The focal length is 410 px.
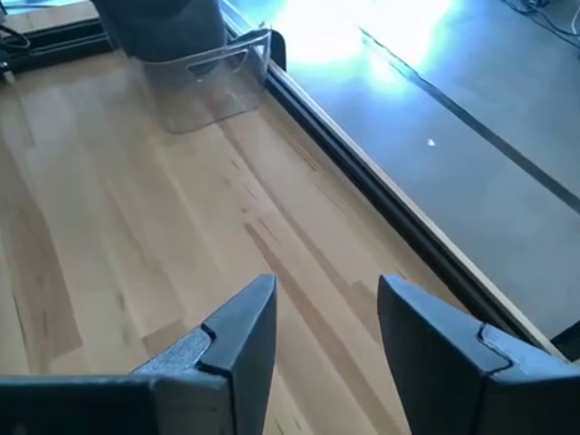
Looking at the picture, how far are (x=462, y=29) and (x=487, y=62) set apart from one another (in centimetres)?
39.3

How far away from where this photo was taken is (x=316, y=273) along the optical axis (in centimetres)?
40.6

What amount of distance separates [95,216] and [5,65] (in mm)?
312

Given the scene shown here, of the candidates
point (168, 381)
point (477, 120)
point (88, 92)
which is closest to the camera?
point (168, 381)

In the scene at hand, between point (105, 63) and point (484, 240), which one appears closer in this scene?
point (105, 63)

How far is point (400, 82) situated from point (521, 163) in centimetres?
77.2

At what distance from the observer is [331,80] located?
219.7 centimetres

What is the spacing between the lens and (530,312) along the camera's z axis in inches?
53.72

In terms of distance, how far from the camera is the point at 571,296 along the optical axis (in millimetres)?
1411

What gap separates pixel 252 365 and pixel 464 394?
0.116ft

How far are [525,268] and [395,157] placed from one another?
2.300ft

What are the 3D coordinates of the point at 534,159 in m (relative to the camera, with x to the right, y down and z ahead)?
(1.135, -0.267, 1.858)

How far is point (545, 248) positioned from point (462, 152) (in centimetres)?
56.6

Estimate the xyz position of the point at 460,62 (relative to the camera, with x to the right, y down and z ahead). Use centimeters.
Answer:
(100.4, -91.5, 237.3)

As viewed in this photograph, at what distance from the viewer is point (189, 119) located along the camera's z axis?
518mm

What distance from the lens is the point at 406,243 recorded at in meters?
0.434

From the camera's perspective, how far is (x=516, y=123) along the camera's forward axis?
2024 mm

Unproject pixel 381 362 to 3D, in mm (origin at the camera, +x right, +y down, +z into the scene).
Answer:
(80, 127, 352)

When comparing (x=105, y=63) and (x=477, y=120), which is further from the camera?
(x=477, y=120)

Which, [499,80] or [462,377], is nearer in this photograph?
[462,377]

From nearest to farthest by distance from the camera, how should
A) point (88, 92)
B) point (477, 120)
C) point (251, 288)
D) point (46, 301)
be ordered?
point (251, 288) < point (46, 301) < point (88, 92) < point (477, 120)

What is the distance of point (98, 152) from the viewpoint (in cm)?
49.9

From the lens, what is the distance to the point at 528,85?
7.390 ft
